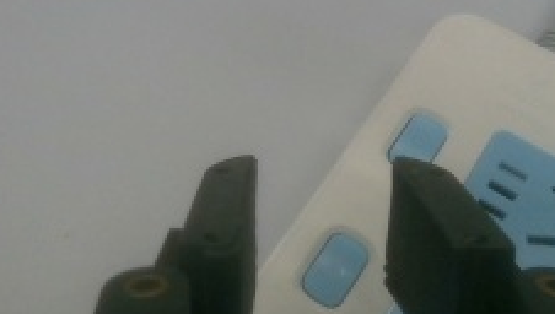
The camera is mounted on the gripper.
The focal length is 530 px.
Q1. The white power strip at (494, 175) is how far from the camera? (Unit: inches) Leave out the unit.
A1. 5.6

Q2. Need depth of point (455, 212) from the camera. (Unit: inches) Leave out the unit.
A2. 3.2

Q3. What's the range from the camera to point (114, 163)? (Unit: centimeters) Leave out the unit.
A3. 17.7

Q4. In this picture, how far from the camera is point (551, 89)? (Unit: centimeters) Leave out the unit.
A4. 15.2

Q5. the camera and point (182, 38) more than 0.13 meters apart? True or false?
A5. True.

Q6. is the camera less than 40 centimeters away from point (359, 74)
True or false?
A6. True.

